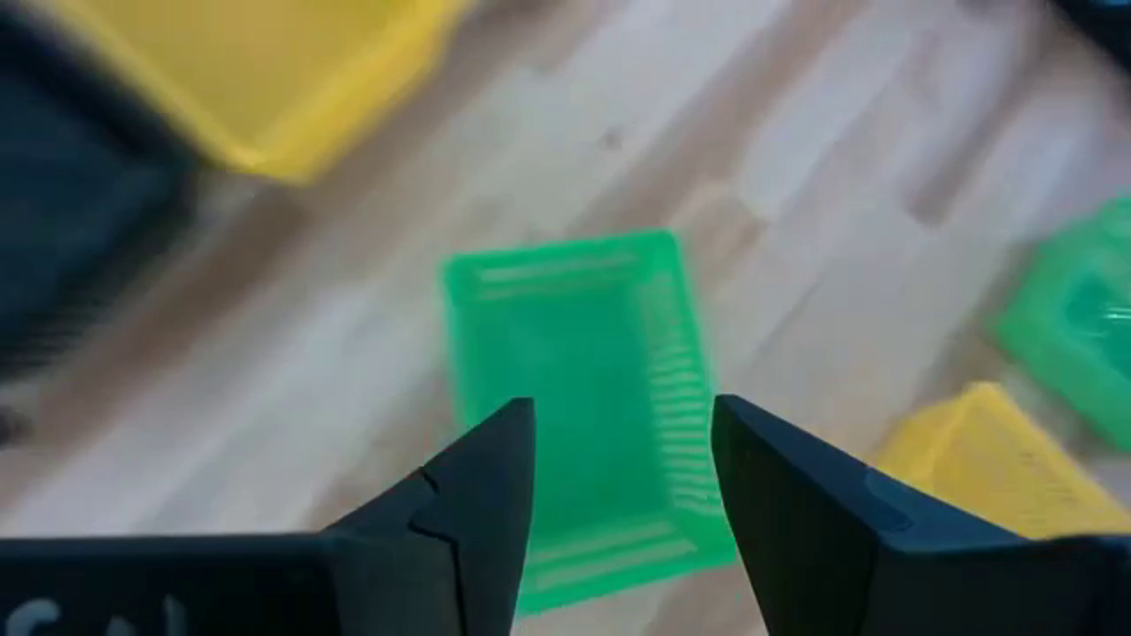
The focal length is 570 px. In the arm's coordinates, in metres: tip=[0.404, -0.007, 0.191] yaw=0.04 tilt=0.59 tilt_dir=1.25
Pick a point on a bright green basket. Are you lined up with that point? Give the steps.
Bright green basket: at (585, 382)
Where the gripper would land: (506, 433)
Offset right in the image ≈ 0.042 m
Offset up in the image ≈ 0.026 m
Image right, in the arm's axes = (cos(yaw), sin(yaw)) = (cos(0.04), sin(0.04)) = (0.999, 0.040)
Image up, in the arm's axes = (-sin(yaw), cos(yaw)) = (-0.040, 0.999)
Move = offset right · image right + offset up · image up = 0.042 · (0.999, 0.040) + 0.026 · (-0.040, 0.999) = (0.041, 0.028) m
Target = tip + move = (0.404, -0.007) + (0.041, 0.028) = (0.445, 0.021) m
Distance to move = √(0.041² + 0.028²) = 0.050 m
Lined up (within 0.02 m)? 0.050 ≥ 0.02, so no
